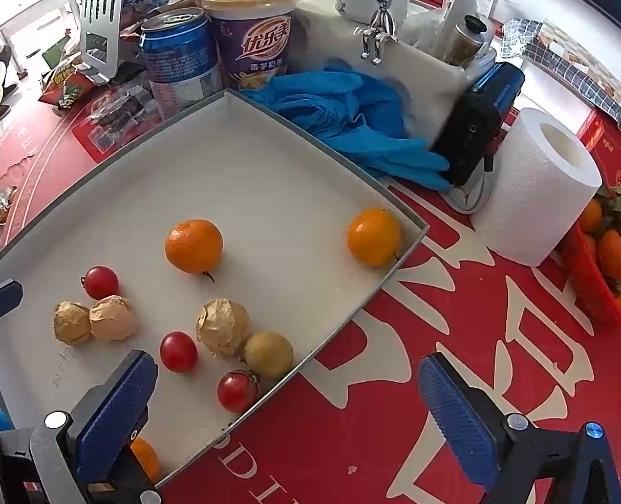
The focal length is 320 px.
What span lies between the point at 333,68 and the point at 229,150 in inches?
4.54

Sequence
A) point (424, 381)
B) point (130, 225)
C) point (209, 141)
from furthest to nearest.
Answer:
1. point (209, 141)
2. point (130, 225)
3. point (424, 381)

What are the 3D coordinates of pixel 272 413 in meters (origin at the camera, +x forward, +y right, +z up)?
(0.162, -0.020, -0.092)

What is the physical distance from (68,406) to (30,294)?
10.0cm

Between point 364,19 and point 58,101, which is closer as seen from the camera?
point 364,19

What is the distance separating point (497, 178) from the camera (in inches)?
7.74

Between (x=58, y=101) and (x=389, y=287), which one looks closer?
(x=389, y=287)

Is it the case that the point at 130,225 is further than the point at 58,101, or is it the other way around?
the point at 58,101

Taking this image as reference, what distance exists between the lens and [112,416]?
7.0 centimetres

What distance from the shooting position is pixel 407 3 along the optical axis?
179mm

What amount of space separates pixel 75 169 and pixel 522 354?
0.428m

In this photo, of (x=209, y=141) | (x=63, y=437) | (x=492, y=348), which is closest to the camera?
(x=63, y=437)

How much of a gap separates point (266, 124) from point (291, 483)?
0.256 metres

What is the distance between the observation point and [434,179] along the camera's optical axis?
0.238m

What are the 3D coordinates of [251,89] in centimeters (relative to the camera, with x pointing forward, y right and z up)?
(25.9, -5.2, 15.0)

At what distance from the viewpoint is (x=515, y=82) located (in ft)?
0.738

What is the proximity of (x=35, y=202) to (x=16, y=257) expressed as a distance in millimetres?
86

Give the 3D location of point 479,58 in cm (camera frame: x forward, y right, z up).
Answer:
(20.6, 14.9, 16.7)

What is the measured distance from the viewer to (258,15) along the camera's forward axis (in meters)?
0.193

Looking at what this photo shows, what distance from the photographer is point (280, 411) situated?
163 mm

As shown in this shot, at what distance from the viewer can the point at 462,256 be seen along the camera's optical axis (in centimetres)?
22.3

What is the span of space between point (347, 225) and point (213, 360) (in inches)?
5.01

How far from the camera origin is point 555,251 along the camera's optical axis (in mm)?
235
